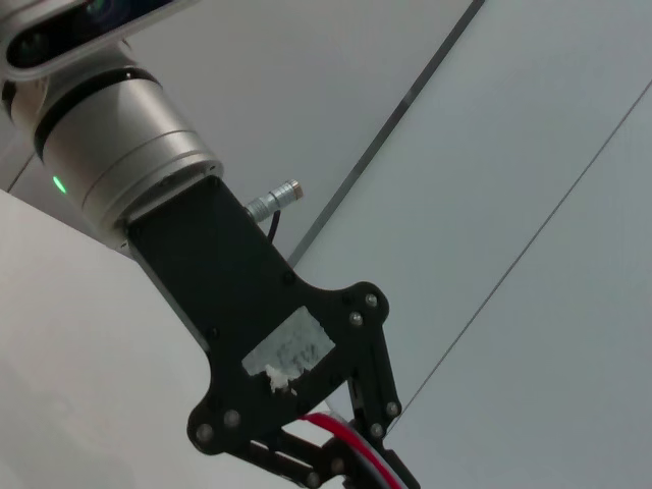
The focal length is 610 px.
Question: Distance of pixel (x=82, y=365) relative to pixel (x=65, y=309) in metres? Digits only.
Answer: 0.043

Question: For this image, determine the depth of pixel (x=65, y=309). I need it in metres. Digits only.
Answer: 0.304

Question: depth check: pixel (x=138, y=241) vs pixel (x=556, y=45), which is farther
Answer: pixel (x=556, y=45)

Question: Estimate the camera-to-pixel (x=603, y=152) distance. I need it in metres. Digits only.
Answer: 0.536

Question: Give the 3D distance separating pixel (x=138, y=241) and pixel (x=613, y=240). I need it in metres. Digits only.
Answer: 0.454

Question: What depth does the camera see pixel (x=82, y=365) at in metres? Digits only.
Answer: 0.273

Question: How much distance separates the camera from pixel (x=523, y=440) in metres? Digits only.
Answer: 0.492

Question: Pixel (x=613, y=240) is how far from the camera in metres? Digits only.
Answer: 0.502

